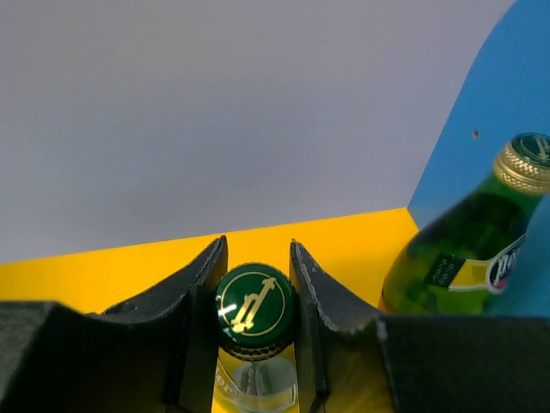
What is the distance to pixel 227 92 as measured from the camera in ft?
0.807

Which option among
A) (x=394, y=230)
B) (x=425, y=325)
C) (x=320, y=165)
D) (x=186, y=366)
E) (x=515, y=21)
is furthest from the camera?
(x=394, y=230)

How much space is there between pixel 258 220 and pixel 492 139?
0.216 meters

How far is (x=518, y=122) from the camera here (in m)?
0.218

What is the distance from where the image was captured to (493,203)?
169mm

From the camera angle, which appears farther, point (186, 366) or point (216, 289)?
point (216, 289)

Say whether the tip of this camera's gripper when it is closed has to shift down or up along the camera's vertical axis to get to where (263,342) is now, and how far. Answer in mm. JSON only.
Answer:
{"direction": "down", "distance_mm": 20}

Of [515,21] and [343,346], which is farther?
[515,21]

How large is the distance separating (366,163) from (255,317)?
0.831 feet

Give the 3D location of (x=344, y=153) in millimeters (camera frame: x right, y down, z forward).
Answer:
(64, -50, 306)

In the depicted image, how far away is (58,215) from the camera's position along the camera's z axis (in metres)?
0.307

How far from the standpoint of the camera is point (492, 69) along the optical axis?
233mm

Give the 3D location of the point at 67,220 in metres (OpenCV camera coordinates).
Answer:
(-0.194, 0.011, 0.313)

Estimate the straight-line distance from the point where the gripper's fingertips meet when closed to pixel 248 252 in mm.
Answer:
185

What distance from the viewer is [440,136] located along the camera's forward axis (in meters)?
0.301

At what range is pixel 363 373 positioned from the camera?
4.2 cm

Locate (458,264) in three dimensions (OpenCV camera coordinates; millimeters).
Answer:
(105, 32, 190)

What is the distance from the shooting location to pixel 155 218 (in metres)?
0.326

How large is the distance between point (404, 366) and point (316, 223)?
1.089ft

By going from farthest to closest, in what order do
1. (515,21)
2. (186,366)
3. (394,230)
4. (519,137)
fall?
(394,230), (515,21), (519,137), (186,366)

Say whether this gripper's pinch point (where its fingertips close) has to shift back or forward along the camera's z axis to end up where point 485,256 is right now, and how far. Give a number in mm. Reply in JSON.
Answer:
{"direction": "forward", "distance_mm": 31}

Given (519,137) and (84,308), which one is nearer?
(519,137)

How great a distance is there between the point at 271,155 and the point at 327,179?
0.212 feet

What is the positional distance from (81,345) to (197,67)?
221 mm

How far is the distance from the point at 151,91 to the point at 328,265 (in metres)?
0.214

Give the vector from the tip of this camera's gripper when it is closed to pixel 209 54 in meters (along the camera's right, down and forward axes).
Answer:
(-0.037, -0.120, 0.074)

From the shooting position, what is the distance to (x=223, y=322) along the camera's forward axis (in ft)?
0.321
